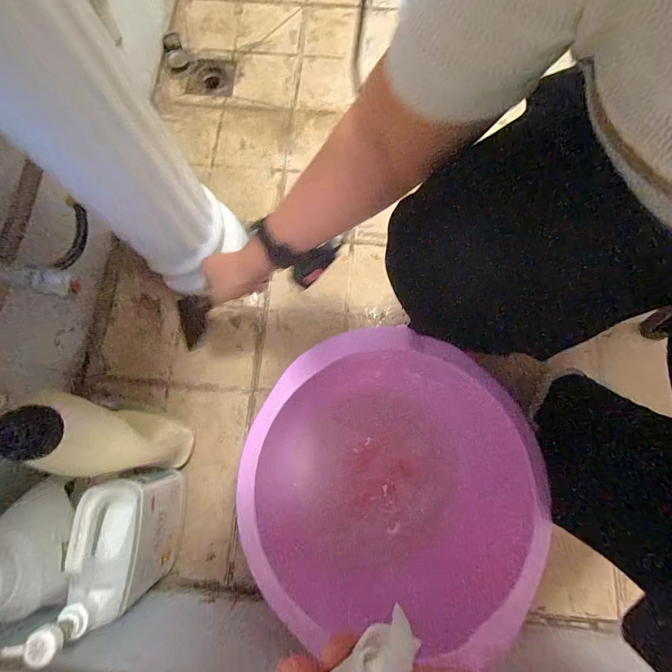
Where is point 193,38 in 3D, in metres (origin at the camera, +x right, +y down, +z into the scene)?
(-0.306, -0.640, 0.767)

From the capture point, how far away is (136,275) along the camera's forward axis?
25.45 inches

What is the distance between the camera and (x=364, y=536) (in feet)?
1.577

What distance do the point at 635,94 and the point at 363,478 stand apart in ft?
1.641

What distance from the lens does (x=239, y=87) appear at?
76.1cm

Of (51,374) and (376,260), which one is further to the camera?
(376,260)

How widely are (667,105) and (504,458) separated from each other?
1.508 feet

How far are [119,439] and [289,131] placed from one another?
650 millimetres

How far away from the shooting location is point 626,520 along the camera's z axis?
0.975 ft

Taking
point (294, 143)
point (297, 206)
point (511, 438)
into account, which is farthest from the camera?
point (294, 143)

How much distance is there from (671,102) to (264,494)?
52.0 centimetres

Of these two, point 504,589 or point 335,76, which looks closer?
point 504,589

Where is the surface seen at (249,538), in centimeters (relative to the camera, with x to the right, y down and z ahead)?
(-10.9, 25.4, 45.4)

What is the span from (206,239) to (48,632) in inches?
18.19

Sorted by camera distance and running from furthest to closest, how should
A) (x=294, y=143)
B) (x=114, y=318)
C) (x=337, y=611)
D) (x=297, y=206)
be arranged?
(x=294, y=143) → (x=114, y=318) → (x=337, y=611) → (x=297, y=206)

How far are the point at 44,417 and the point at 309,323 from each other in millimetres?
389

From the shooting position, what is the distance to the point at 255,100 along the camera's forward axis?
756 millimetres

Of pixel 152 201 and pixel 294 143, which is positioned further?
pixel 294 143

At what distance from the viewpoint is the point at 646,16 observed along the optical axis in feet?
0.437

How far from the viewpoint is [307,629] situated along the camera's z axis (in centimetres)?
38.5

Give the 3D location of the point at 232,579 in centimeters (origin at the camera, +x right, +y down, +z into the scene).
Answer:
(-15.0, 35.4, 52.5)

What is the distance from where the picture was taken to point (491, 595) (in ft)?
1.341

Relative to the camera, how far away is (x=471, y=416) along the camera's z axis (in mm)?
553
